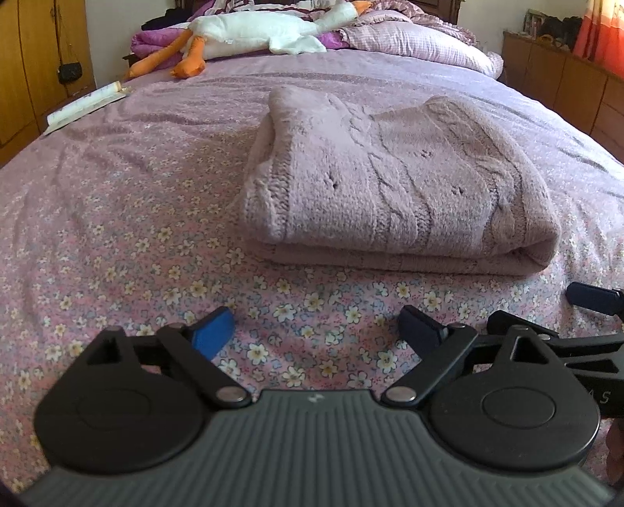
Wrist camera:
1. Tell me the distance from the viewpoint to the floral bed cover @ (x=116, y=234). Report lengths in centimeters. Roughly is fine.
Looks like 18 cm.
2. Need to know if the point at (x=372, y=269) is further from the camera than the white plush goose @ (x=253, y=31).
No.
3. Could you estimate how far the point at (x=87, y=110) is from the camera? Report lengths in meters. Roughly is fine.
Roughly 0.54 m.
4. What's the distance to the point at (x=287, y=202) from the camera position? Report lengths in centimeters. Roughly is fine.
Its depth is about 13 cm.
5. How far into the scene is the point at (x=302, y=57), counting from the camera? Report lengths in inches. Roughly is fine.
Somewhere near 33 in.
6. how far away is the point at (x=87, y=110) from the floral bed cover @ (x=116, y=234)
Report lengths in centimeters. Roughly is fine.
About 67 cm apart.
